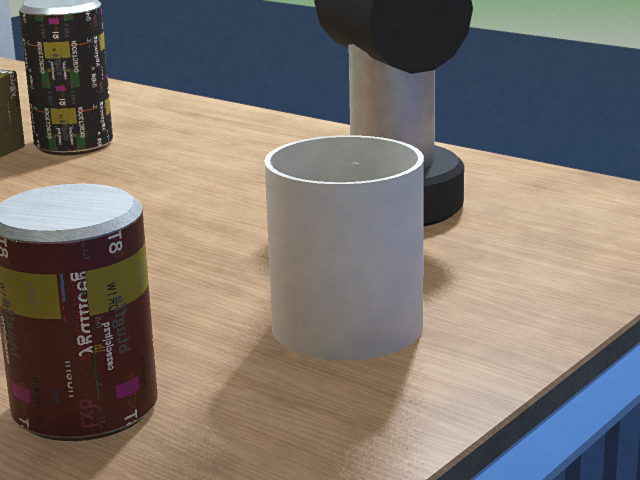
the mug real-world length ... 13.2 cm
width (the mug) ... 8.4 cm
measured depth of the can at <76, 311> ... 59.8 cm
